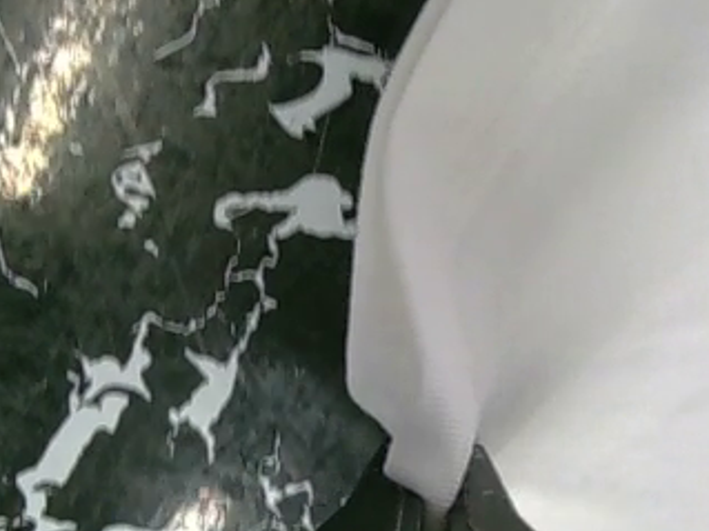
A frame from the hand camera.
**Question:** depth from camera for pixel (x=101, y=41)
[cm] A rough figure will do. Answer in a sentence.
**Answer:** The estimated depth of pixel (x=101, y=41) from the camera is 12 centimetres.

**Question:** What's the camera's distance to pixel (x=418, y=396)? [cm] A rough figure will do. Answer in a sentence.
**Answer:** Measured from the camera, pixel (x=418, y=396) is 14 centimetres away.

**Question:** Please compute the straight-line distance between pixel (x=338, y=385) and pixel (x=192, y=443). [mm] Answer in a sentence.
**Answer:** The real-world distance between pixel (x=338, y=385) and pixel (x=192, y=443) is approximately 29 millimetres.

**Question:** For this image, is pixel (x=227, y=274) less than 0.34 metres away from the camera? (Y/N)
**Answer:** Y

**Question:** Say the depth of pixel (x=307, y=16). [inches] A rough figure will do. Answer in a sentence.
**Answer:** From the viewpoint of this photo, pixel (x=307, y=16) is 5 inches away.

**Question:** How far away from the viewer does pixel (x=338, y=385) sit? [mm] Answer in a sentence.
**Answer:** From where the picture was taken, pixel (x=338, y=385) is about 147 millimetres away.

